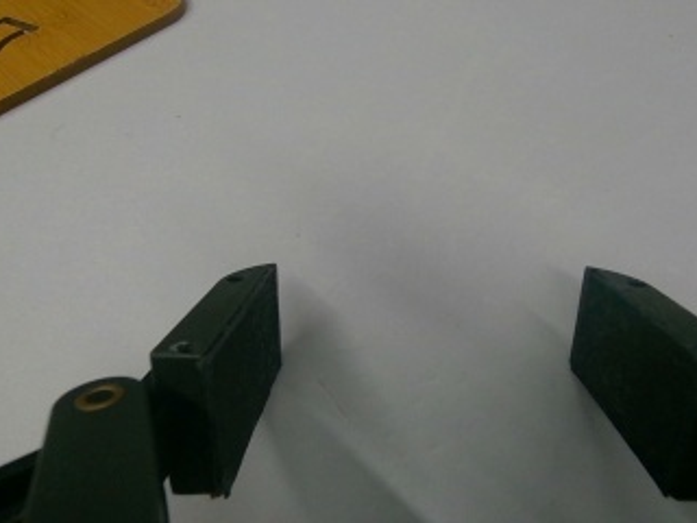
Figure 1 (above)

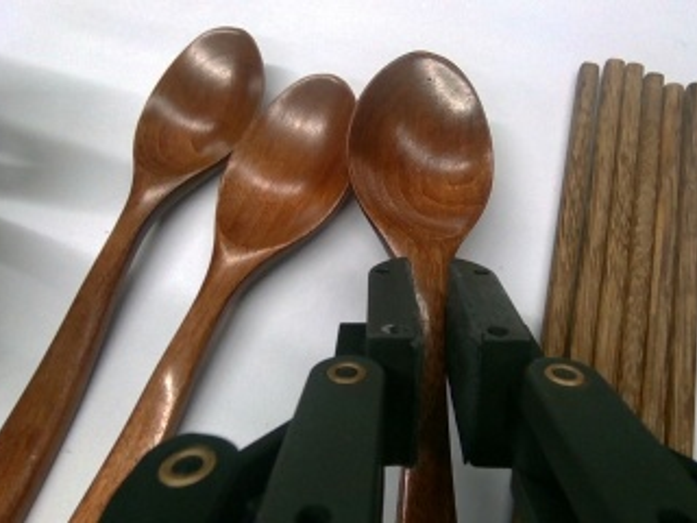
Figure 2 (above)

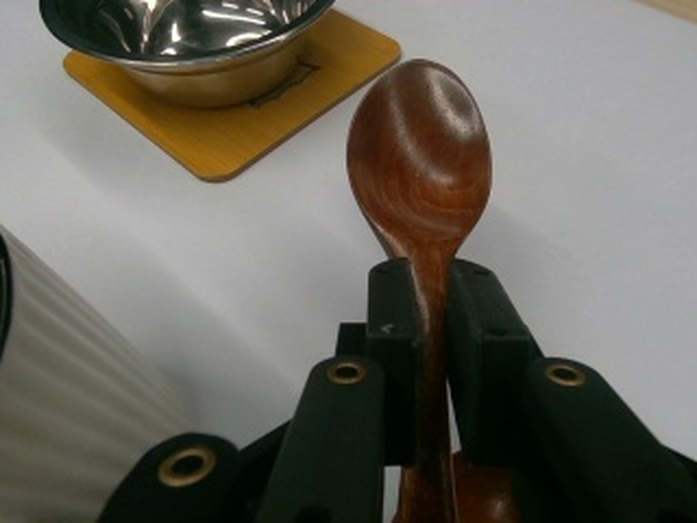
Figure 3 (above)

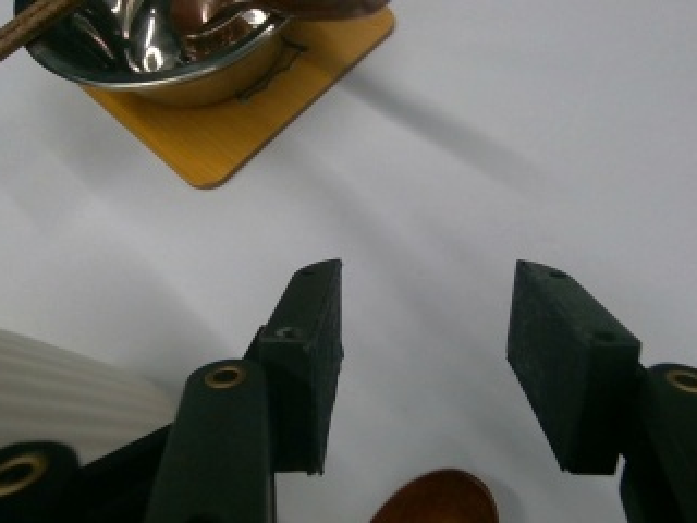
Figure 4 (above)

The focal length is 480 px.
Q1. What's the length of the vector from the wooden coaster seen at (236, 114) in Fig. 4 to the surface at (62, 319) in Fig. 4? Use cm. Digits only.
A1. 12.2

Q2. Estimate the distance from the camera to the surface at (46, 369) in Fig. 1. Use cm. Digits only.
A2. 10.8

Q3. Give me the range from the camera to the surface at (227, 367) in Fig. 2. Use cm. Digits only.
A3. 13.6

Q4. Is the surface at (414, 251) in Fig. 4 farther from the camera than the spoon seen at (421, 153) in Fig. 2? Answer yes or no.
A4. yes

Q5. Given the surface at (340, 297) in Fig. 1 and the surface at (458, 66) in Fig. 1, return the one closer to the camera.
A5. surface at (340, 297) in Fig. 1

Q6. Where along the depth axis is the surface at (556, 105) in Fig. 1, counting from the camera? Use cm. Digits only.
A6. 14.2

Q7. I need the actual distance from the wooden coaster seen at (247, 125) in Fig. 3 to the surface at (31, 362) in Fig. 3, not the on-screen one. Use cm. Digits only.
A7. 17.7

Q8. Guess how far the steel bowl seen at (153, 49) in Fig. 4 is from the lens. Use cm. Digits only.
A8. 25.7

